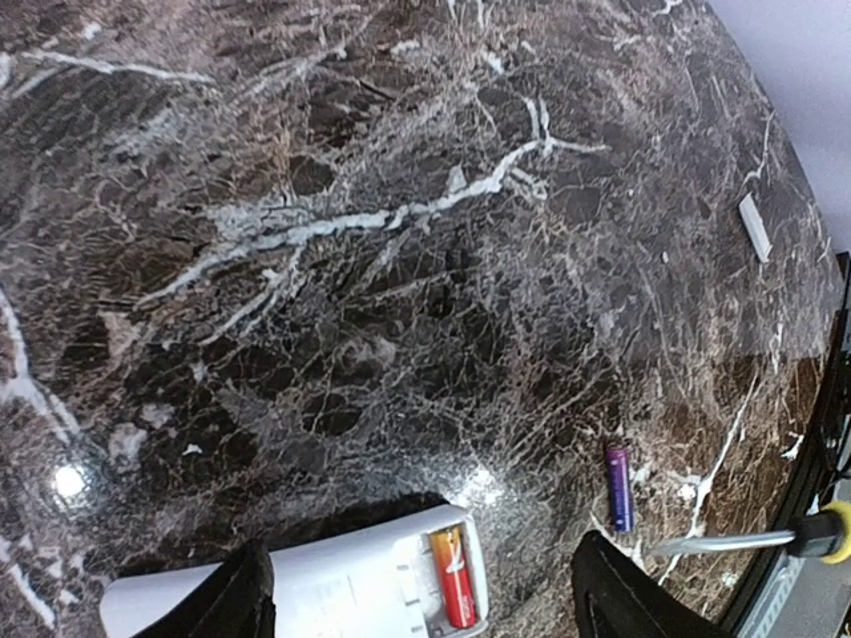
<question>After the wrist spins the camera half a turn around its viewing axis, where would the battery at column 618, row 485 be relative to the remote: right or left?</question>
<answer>left</answer>
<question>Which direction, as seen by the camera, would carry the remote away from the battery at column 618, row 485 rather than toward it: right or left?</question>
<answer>left</answer>
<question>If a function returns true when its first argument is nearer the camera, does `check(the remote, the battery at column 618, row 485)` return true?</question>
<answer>yes</answer>
